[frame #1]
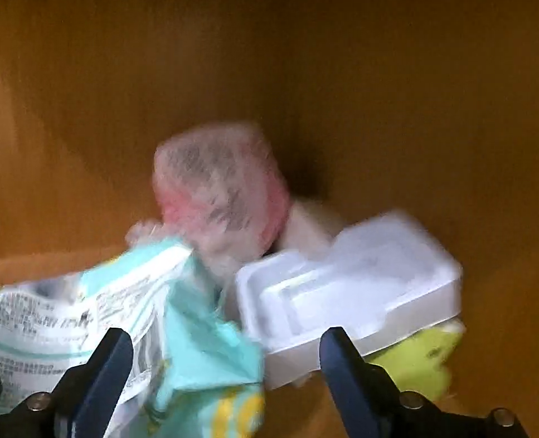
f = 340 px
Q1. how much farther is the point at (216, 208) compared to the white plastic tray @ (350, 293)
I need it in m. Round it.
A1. Just about 0.10m.

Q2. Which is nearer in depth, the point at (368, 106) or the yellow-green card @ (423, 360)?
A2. I'd say the yellow-green card @ (423, 360).

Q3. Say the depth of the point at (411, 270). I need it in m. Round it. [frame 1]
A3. Approximately 0.18m.

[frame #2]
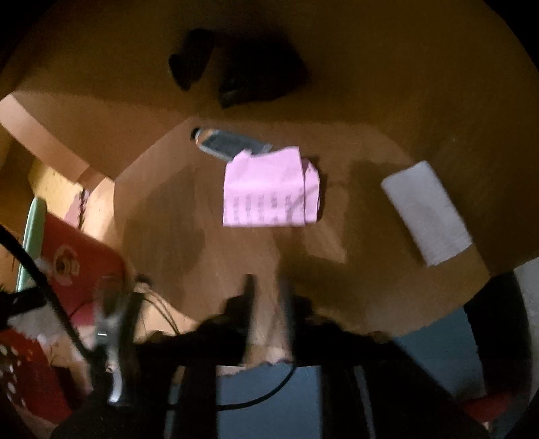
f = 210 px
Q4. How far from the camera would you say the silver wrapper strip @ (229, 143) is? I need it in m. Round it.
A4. 0.24m from the camera.

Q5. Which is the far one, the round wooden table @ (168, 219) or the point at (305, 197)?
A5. The round wooden table @ (168, 219), I'd say.

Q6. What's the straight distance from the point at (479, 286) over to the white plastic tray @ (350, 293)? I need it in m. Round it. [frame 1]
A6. About 0.08m, straight-line.

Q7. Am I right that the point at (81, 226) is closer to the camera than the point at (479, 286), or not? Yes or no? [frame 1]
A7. No

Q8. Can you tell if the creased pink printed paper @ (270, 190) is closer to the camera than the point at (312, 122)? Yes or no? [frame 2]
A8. Yes

